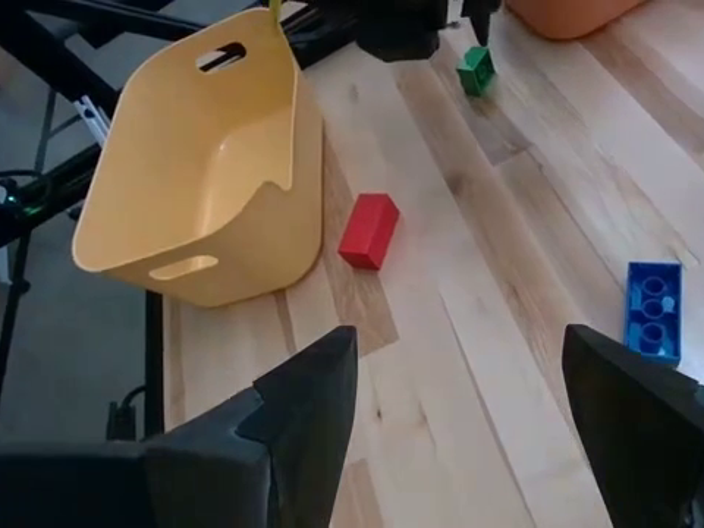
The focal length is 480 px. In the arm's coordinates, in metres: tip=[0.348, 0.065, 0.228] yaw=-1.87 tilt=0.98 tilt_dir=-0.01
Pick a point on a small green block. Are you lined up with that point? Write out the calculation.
Small green block: at (475, 66)
Going straight down, the gripper lands at: (574, 482)
Offset right in the picture: about -0.023 m
Offset up in the picture: about 0.360 m
Picture right, in the arm's axes = (cos(yaw), sin(yaw)) = (cos(-1.87), sin(-1.87)) = (-0.295, -0.956)
Picture up, in the arm's axes = (-sin(yaw), cos(yaw)) = (0.956, -0.295)
Move = offset right * picture right + offset up * picture up = -0.023 * (-0.295, -0.956) + 0.360 * (0.956, -0.295) = (0.351, -0.084) m
Target = tip + move = (0.348, 0.065) + (0.351, -0.084) = (0.699, -0.019) m
Length of the move = sqrt(0.351^2 + (-0.084)^2) = 0.361 m
Lined up (within 0.02 m)? 0.361 >= 0.02, so no
